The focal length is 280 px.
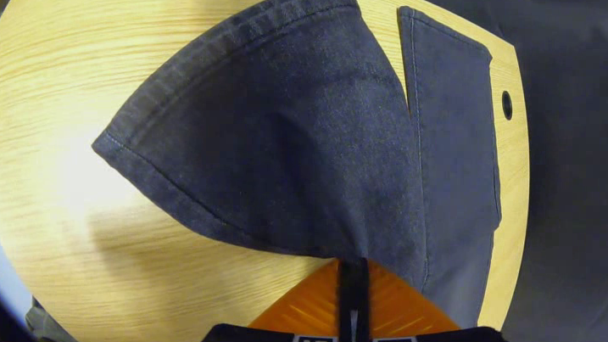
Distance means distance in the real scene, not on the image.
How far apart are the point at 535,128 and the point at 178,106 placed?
0.749m

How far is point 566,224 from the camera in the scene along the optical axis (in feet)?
1.341

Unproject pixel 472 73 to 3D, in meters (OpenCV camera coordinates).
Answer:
(0.223, -0.148, 0.290)

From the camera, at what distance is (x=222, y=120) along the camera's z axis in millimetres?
140

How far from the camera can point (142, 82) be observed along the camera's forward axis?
12.3cm

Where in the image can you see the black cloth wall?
(576, 8)

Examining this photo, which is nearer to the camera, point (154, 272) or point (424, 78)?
point (154, 272)

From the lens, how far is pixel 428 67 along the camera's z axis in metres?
0.238

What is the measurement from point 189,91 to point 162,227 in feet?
0.277

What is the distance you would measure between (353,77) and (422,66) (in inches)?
4.41

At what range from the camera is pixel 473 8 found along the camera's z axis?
48.4 centimetres

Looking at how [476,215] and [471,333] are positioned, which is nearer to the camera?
[471,333]

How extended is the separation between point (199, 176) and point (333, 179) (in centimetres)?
8.2

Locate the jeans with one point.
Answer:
[313,136]

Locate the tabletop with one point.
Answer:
(58, 119)

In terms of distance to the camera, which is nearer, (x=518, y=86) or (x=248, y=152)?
(x=248, y=152)

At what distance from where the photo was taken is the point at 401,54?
0.219 m

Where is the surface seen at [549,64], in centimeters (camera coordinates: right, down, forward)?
(60.9, -30.3, 42.3)

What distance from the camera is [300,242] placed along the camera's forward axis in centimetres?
16.7

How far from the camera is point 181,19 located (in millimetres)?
128
